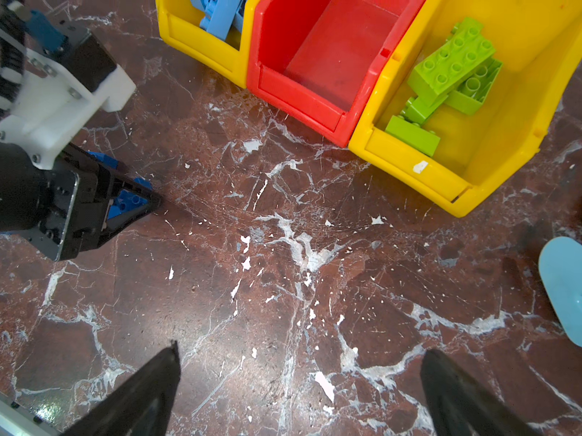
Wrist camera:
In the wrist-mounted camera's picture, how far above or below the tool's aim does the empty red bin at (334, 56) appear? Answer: Up: 11.6 centimeters
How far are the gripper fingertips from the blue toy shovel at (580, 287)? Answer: 28.1 centimeters
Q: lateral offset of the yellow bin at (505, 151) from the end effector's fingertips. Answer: Right: 16.5 centimeters
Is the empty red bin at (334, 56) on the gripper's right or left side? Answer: Right
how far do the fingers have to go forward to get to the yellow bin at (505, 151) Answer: 13.1 centimeters
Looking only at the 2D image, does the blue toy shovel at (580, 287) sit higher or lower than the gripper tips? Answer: Higher
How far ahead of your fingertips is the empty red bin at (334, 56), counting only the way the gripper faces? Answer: 26.7 centimeters
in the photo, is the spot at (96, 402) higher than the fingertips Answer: No
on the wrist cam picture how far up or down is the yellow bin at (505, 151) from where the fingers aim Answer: Up: 4.6 centimeters
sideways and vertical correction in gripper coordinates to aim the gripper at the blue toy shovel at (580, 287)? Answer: Right: 25.3 centimeters; down: 6.1 centimeters
